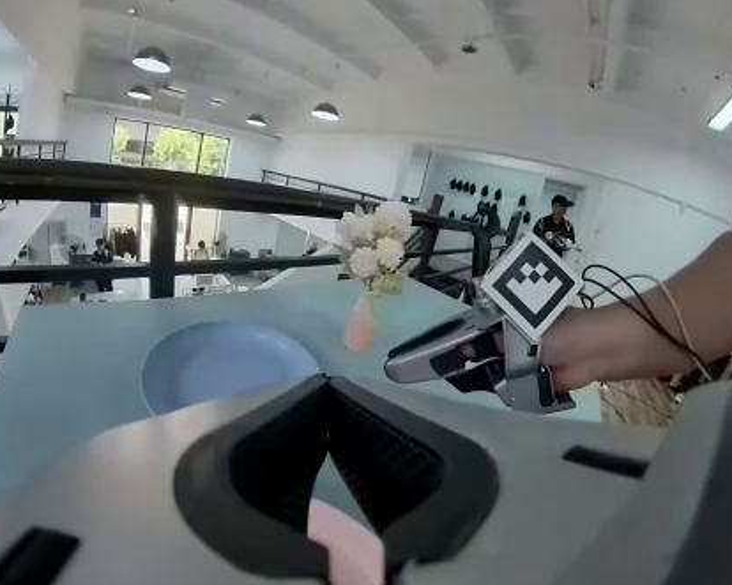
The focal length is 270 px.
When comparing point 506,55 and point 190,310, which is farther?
point 506,55

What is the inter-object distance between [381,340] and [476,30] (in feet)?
14.837

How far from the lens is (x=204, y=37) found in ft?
9.158

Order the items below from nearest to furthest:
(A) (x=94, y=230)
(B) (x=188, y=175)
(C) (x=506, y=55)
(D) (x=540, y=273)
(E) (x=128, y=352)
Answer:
1. (D) (x=540, y=273)
2. (E) (x=128, y=352)
3. (B) (x=188, y=175)
4. (C) (x=506, y=55)
5. (A) (x=94, y=230)

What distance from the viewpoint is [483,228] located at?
4.901ft

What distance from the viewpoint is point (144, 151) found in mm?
4253

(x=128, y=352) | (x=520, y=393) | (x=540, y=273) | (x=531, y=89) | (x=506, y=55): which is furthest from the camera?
(x=531, y=89)

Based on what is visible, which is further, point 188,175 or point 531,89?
point 531,89

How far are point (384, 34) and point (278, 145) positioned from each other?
152.17 inches

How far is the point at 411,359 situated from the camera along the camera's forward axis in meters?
0.266

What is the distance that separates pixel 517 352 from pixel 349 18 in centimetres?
498.2

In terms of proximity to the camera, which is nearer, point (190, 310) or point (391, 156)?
point (190, 310)

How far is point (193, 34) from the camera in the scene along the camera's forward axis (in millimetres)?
2643

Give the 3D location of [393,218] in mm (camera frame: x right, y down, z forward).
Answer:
(44, -114, 405)

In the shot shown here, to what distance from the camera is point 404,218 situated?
16.35 inches

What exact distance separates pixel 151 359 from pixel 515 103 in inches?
206.70

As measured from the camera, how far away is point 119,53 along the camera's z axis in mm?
2676

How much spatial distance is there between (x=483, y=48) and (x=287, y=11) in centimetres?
314.0

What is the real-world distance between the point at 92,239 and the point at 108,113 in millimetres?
2935

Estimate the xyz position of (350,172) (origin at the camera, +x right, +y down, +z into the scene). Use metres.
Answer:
(-0.278, -2.608, 5.423)

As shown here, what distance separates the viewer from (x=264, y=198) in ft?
2.055

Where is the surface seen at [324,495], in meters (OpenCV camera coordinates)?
(-0.038, 0.227, 0.265)

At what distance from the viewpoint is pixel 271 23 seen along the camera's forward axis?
2.832 m
